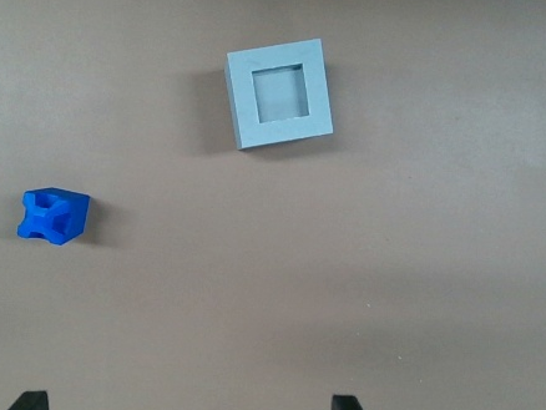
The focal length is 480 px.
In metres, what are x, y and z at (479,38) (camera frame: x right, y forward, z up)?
(0.233, 0.576, 0.189)

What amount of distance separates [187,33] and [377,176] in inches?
10.51

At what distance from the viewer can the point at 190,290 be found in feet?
1.799

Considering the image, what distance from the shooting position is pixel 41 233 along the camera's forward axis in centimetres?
44.2

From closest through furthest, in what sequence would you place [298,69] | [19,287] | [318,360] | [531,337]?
[298,69] → [19,287] → [318,360] → [531,337]

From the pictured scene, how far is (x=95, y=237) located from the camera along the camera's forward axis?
527 mm

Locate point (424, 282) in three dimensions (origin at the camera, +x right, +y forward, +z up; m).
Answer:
(0.181, 0.591, -0.094)

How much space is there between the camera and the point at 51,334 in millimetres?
527

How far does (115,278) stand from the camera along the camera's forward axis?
534 mm

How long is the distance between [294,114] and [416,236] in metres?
0.221

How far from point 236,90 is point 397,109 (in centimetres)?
20.5

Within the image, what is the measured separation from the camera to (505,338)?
2.012 feet

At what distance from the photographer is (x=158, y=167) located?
1.746ft

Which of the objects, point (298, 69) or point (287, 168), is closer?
point (298, 69)

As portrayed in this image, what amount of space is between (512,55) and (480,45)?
41mm

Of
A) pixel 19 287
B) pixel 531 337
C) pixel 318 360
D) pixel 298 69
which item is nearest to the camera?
pixel 298 69

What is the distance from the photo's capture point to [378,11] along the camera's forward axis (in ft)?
1.823

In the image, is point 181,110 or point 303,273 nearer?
point 181,110

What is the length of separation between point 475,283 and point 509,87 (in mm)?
233

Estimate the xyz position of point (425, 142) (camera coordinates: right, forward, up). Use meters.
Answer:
(0.175, 0.577, 0.072)

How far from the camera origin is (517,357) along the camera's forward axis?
0.618 meters

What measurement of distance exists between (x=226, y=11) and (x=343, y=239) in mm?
288

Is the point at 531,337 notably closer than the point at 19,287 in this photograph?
No
